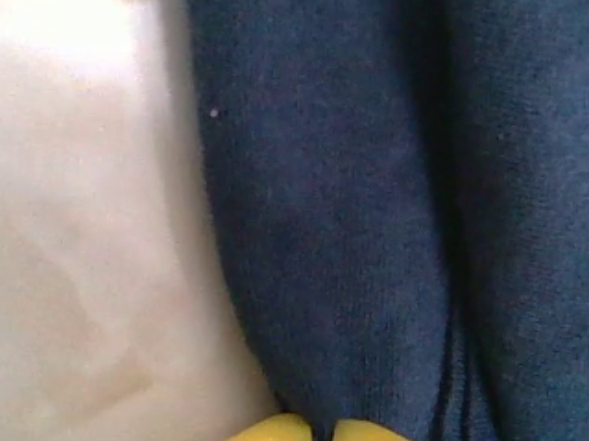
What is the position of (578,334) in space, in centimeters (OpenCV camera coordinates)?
(3.7, 1.5, 9.4)

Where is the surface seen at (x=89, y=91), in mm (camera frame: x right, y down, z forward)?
(-22, -14, 77)

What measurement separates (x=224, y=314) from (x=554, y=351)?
0.141 ft

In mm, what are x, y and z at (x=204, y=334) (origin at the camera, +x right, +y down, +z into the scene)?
(-11, 14, 88)

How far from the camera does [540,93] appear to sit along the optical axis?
0.085m

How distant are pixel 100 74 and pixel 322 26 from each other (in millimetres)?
27

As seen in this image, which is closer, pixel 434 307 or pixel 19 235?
pixel 19 235

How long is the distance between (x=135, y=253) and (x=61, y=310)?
0.033 ft

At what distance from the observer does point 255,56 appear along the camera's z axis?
84 mm

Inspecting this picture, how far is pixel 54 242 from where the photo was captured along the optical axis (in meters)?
0.076

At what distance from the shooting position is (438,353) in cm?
9.6

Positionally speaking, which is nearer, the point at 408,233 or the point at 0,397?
the point at 0,397

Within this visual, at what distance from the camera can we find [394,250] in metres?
0.093

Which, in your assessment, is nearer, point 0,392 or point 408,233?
point 0,392

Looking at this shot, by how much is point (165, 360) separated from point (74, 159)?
25 mm

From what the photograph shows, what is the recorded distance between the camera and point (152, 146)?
83 millimetres

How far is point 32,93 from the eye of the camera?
0.074 m

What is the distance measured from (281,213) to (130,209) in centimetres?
1.8

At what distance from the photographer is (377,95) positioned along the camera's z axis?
0.091m

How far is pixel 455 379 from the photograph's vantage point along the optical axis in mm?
97

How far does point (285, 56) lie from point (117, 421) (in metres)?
0.046
